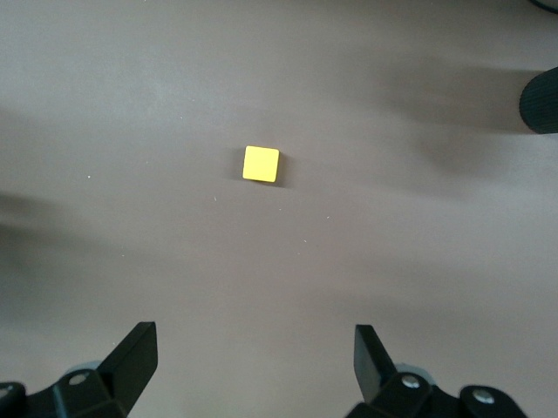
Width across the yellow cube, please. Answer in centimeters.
5.0 centimeters.
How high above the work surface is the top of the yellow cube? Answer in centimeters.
5.2 centimeters.
